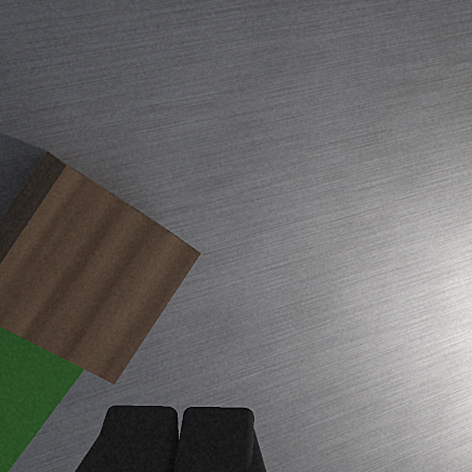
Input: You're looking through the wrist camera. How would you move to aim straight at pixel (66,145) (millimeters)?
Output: Move 41 mm to the left and 15 mm up to align with pixel (66,145).
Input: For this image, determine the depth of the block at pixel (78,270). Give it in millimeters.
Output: Its depth is about 153 mm.
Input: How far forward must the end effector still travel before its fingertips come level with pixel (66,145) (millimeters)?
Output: That'd be 103 mm.
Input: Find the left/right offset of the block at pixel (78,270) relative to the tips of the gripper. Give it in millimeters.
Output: Roughly 30 mm to the left for the block at pixel (78,270).
